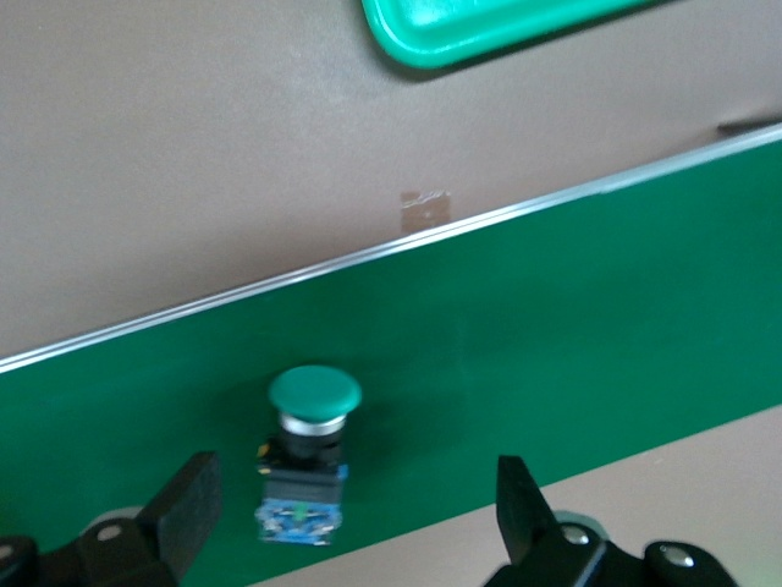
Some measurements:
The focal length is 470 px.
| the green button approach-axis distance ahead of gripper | 4.4 centimetres. |
